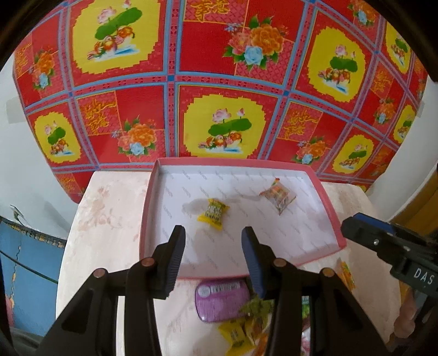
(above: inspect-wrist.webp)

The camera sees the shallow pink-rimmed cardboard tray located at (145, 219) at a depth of 7.3 in.
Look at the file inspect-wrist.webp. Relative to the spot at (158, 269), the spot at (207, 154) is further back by 7.3 in.
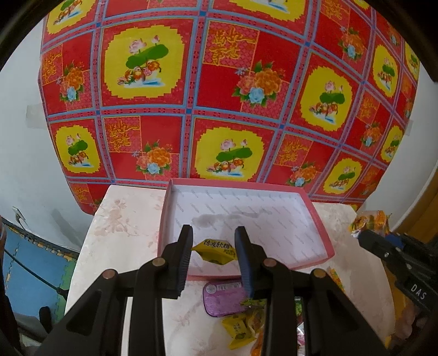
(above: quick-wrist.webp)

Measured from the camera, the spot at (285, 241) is 10.3 in away.
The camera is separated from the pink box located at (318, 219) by 10.7 in.
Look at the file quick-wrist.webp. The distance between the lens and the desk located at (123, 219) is 9.7 in.
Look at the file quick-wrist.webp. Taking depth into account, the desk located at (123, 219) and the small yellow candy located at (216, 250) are 7.5 in apart.
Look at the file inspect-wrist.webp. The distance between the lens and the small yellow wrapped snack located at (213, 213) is 8.3 in.
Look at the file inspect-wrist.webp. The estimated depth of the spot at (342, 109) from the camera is 7.4 in.
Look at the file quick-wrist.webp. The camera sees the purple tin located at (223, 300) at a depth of 6.6 in.
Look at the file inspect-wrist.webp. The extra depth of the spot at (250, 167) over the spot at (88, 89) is 5.3 in.
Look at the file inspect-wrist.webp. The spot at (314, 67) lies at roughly 5.7 in from the camera.
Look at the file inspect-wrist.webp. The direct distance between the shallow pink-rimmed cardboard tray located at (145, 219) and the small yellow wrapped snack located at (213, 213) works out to 3.4 in.
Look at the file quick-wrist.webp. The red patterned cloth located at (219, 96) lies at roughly 8.2 in from the camera.
